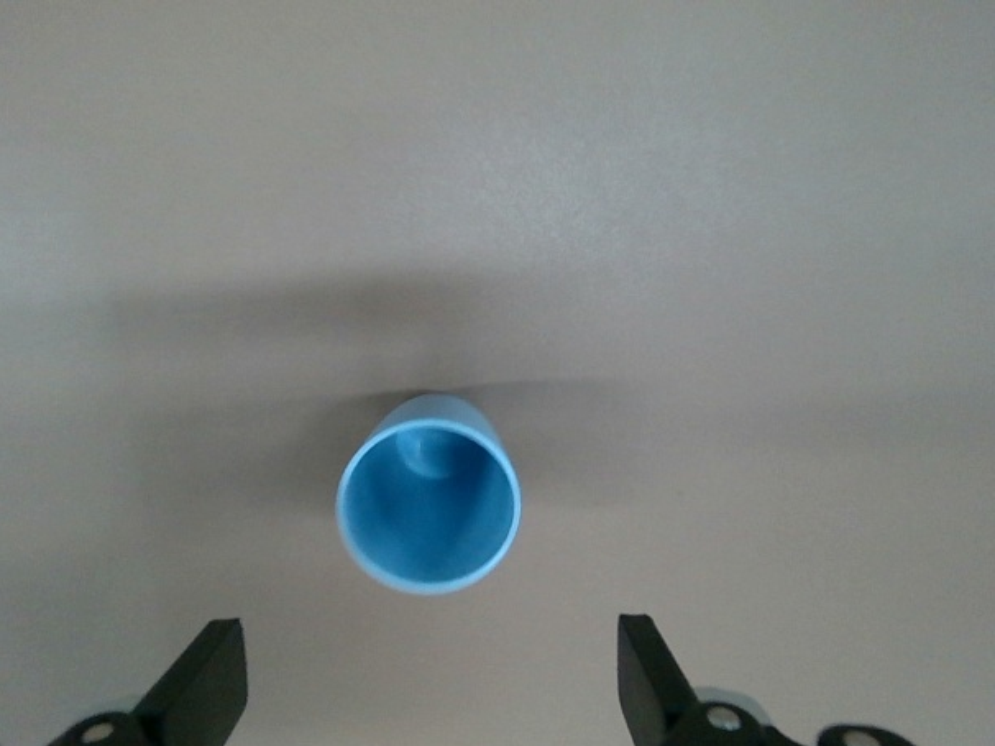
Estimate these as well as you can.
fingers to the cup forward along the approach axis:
190 millimetres
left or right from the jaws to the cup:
left
